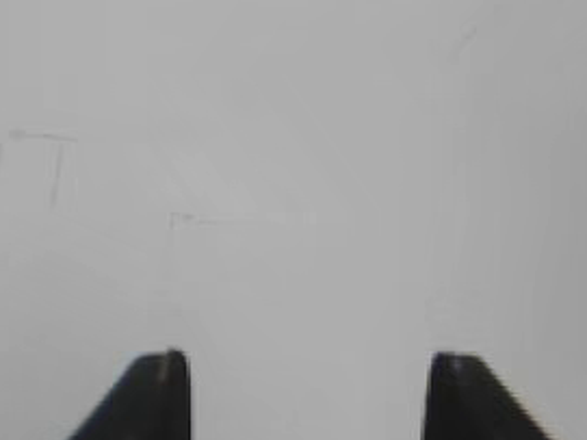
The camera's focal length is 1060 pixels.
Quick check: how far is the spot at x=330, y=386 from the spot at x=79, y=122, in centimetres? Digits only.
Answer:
13.3
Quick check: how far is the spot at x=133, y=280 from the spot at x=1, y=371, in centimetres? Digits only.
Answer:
4.9
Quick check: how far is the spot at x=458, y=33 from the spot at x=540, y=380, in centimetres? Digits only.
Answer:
15.6
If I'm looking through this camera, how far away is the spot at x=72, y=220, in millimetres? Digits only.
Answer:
350
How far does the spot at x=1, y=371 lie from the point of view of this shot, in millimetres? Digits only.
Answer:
315
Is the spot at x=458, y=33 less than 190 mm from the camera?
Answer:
Nope
